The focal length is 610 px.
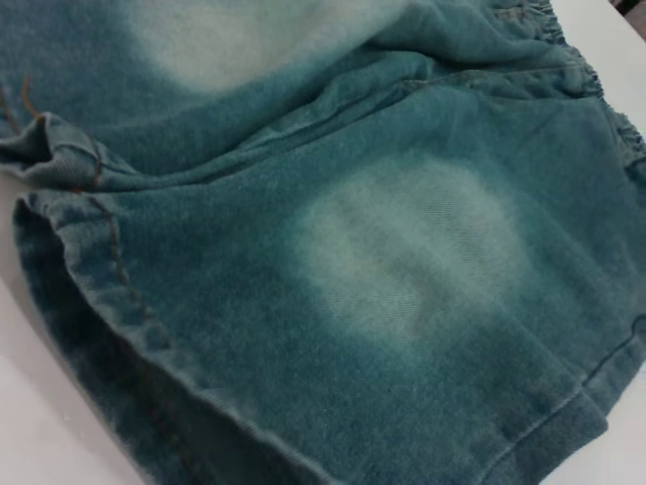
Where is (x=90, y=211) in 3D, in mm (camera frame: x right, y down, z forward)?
(-68, -10, 186)

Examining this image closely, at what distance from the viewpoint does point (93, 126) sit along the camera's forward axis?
0.239m

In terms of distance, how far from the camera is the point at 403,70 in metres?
0.348

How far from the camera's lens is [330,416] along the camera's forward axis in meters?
0.221

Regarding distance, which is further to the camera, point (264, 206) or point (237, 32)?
point (237, 32)

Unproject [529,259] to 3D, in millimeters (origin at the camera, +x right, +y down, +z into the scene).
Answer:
(117, 8, 340)

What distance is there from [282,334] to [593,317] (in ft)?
0.649

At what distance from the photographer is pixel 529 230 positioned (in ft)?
1.164

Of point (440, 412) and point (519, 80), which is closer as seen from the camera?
point (440, 412)

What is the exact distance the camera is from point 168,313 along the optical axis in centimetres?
20.8

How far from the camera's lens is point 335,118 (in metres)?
0.305

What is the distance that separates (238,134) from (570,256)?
20.8cm

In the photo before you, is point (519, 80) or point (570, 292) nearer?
point (570, 292)

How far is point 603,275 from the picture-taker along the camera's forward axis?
36.2 centimetres

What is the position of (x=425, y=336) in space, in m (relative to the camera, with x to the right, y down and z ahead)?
(0.047, 0.040, 0.267)

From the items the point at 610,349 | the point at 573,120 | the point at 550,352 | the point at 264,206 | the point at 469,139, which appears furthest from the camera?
the point at 573,120

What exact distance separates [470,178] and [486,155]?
0.036 m

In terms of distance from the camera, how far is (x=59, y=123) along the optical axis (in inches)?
7.84

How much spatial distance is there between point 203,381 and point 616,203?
0.318 meters

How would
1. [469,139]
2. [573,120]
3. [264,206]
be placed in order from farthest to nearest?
[573,120] → [469,139] → [264,206]

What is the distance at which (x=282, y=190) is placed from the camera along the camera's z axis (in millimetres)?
253

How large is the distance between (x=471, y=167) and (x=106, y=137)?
0.703ft

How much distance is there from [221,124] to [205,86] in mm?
36
